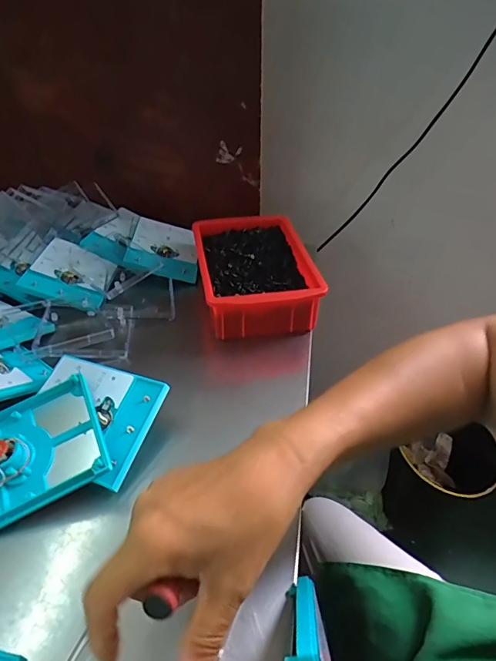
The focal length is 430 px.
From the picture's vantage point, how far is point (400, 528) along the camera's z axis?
1.085m

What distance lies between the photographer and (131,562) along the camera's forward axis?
0.206 meters

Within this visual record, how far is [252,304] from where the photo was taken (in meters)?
0.464

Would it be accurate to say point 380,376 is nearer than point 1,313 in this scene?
Yes

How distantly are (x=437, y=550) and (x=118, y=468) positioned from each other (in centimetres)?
102.0

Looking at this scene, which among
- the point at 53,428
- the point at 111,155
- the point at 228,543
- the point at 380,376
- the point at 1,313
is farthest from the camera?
the point at 111,155

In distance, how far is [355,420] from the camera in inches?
10.35

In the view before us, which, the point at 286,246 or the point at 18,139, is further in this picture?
the point at 18,139

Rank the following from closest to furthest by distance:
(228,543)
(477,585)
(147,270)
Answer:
1. (228,543)
2. (147,270)
3. (477,585)

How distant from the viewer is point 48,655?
10.54 inches

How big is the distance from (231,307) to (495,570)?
104.0 cm

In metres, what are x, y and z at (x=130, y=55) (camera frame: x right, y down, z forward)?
(-0.146, -0.342, 0.539)

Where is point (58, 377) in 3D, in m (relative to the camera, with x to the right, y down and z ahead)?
(-0.176, 0.044, 0.404)

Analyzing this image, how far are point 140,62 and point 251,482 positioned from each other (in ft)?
1.784

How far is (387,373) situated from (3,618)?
29.9cm

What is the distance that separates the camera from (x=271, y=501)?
22.2cm

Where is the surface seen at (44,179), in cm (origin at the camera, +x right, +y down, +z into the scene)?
(-32.4, -24.0, 69.0)

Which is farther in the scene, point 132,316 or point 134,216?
point 134,216

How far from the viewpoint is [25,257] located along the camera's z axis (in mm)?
562

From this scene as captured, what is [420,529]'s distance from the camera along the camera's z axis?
1.072 metres

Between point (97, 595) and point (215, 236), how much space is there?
46.6 cm

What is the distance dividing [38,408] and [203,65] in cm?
45.3

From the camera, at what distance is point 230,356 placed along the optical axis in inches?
19.63
